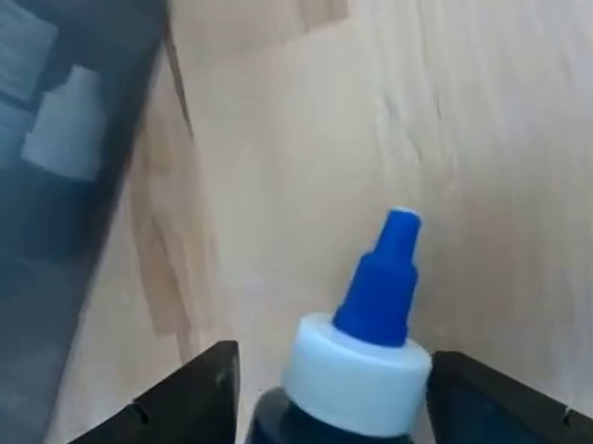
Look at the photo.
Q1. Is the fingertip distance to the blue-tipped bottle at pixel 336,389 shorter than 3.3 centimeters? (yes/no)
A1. yes

